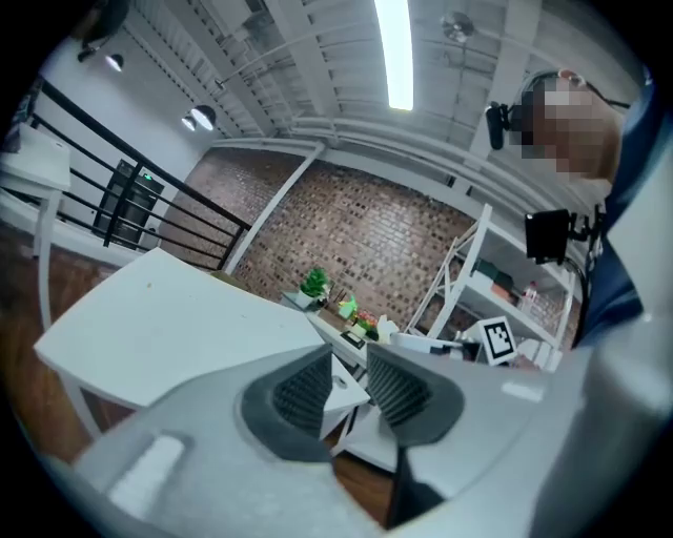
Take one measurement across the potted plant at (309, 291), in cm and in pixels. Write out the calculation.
Actual size ~ 27.1 cm
Edge pixels: (300, 305), (324, 271)
Size in the image = sqrt((324 - 300)**2 + (305 - 271)**2) = 42 px
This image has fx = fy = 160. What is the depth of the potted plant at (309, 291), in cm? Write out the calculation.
Depth = focal length * actual size / size in the image = 160 * 27.1 / 42 = 103.2 cm
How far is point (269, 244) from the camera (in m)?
1.93
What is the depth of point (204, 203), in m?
1.32
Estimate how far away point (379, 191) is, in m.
1.75
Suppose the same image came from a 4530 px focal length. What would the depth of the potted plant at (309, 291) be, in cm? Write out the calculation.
Depth = focal length * actual size / size in the image = 4530 * 27.1 / 42 = 2922.9 cm
